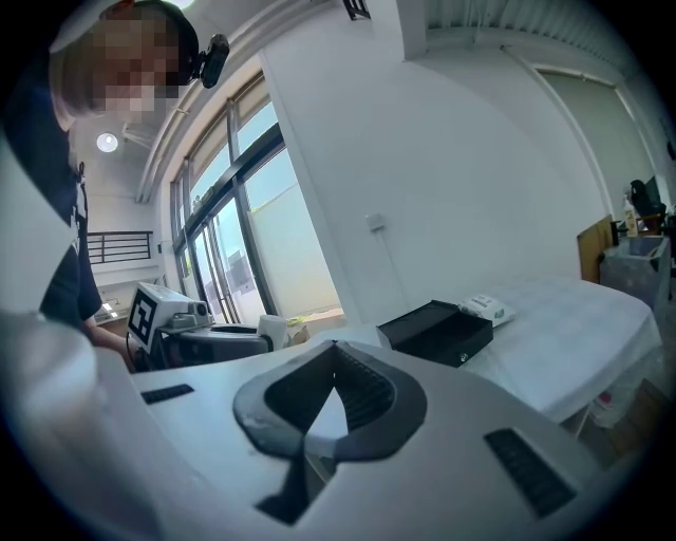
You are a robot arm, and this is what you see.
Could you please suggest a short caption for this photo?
Gripper's view of a bright workspace

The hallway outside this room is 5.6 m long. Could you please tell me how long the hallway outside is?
5.6 m

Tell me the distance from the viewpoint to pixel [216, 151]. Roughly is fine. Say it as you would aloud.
Seven feet.

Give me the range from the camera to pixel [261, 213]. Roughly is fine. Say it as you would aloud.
Five feet.

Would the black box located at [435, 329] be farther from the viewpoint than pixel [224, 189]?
No.

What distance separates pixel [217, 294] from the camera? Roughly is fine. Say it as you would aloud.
Seven feet.

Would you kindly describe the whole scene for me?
This is a wide, fisheye view of a bright room with white walls and tall windows. A person in dark clothing with a device strapped to their head stands on the left, near a white gripper-like device bearing a black-and-white marker. A table with a pale cover holds an open black box and a white packet, and part of the camera's own gripper fills the foreground.

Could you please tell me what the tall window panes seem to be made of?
Glass

